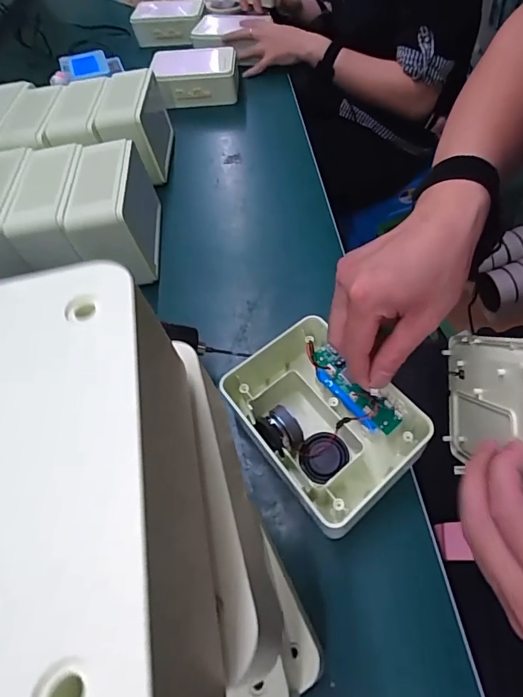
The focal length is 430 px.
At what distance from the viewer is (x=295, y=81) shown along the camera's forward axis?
2.392ft

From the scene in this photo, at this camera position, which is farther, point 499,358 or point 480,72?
point 480,72

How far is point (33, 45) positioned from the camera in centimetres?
87.8

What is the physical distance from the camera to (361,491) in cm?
34.9

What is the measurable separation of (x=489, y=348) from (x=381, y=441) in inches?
4.67

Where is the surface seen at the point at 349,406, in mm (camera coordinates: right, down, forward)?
(75, 43, 357)

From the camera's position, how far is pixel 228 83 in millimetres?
643

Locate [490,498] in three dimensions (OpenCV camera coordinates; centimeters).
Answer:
(12.4, 7.7, 23.1)

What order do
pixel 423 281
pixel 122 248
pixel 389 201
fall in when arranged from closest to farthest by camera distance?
pixel 423 281 < pixel 122 248 < pixel 389 201

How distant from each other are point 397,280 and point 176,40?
2.735ft

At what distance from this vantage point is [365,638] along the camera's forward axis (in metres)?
0.352

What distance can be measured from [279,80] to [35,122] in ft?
1.363

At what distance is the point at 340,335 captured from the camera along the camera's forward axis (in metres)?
0.312

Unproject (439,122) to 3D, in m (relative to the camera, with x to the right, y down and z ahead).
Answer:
(0.360, -0.458, 0.763)

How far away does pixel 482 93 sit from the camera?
296 millimetres

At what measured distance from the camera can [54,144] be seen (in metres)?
0.491

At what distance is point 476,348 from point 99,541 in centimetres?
29.1

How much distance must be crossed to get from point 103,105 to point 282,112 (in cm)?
27.8

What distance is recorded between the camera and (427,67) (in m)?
0.591

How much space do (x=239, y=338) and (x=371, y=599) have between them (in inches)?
9.63

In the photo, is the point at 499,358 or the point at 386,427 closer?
the point at 499,358

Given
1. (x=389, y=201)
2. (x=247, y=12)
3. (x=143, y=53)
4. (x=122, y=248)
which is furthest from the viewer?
(x=389, y=201)

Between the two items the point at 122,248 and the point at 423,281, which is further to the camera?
the point at 122,248
